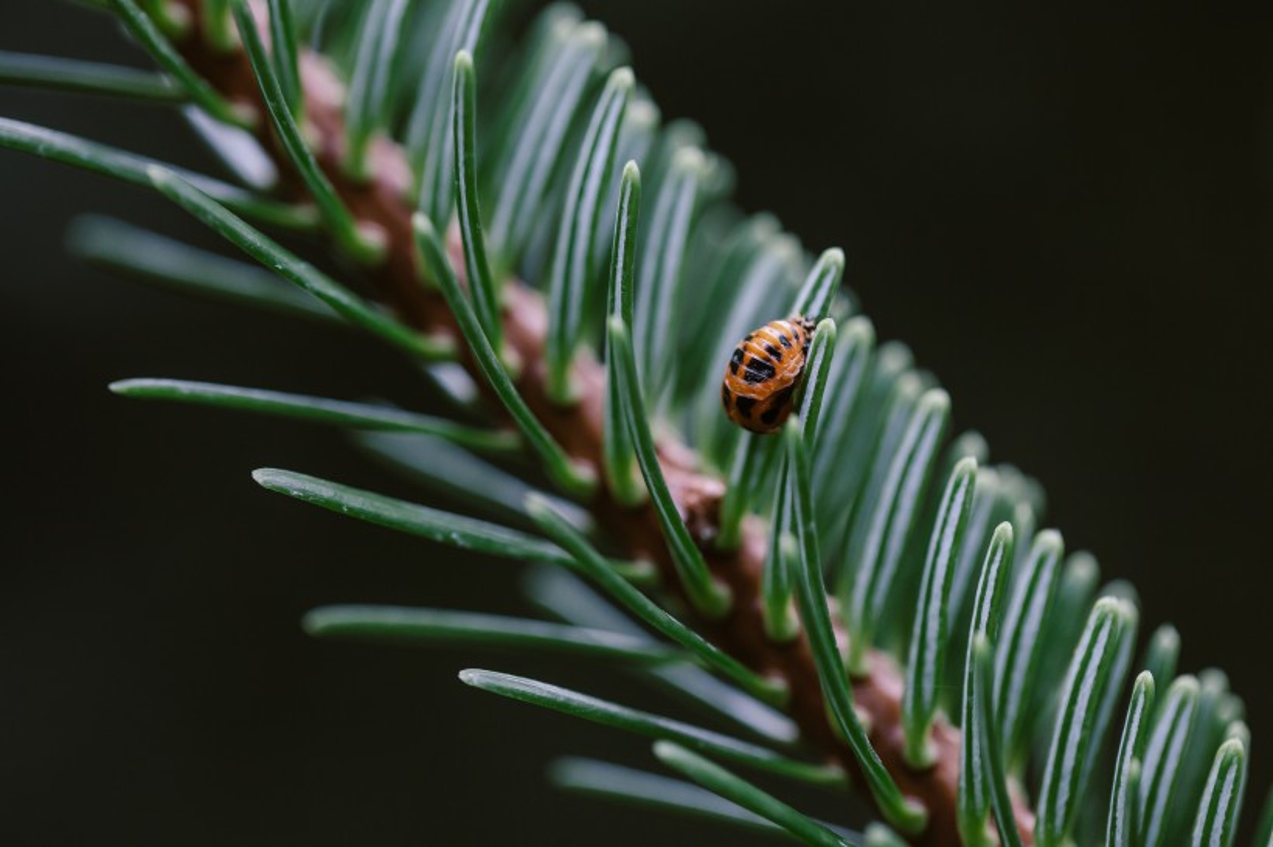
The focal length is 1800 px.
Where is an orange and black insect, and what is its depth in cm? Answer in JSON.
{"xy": [766, 374], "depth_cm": 9.2}
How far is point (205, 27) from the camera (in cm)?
9.9
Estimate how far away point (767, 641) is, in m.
0.10
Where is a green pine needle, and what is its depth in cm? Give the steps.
Location: (315, 410)
Endpoints: (114, 382), (517, 441)
Apparent size = sqrt((517 - 114)^2 + (441 - 382)^2) = 407 px
True size: about 2.1 cm
Depth = focal length * true size / apparent size = 1800 * 2.1 / 407 = 9.3 cm
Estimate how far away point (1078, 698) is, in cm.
8.6
